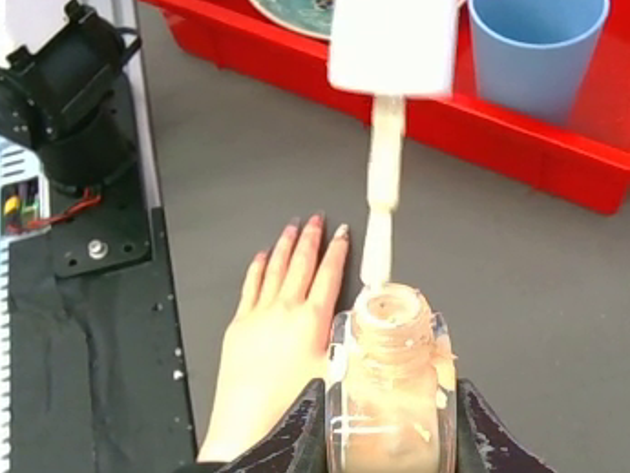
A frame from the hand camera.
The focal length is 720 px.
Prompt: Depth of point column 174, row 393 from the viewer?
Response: 479 mm

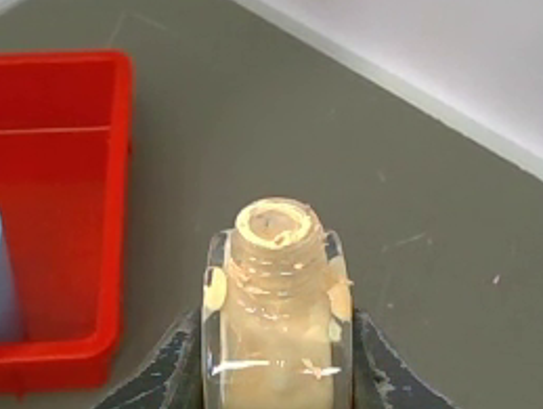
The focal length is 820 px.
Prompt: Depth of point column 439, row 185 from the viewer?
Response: 713 mm

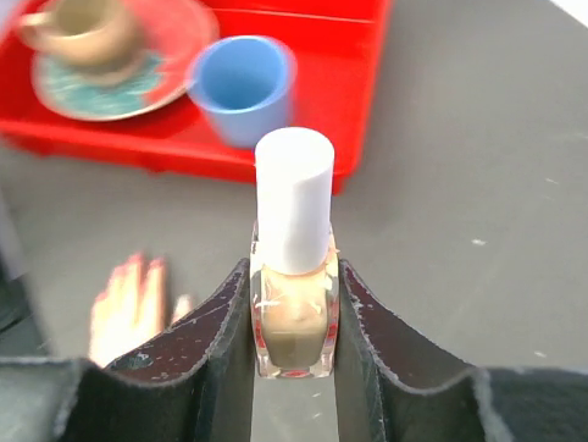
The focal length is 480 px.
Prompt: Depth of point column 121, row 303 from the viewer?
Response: 458 mm

